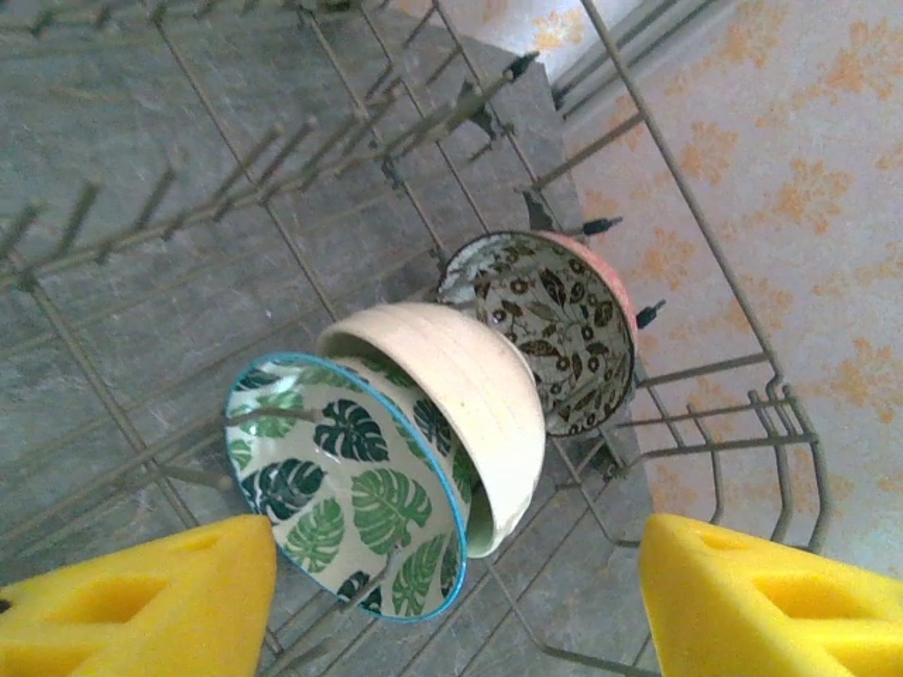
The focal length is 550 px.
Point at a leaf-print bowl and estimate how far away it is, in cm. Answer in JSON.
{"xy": [538, 288], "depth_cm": 32.9}
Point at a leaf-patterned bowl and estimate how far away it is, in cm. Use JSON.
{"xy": [356, 478], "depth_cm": 27.3}
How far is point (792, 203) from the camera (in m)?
0.42
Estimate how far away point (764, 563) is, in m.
0.07
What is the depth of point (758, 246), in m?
0.44
